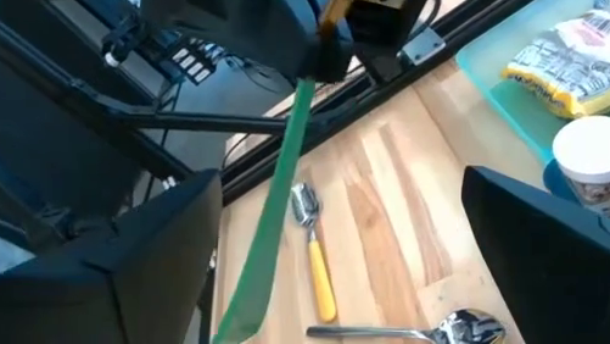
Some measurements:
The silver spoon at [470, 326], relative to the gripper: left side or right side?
right
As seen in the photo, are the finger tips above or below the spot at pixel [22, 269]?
above
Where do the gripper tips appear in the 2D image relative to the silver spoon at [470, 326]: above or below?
above
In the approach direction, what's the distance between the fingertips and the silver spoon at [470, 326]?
134mm
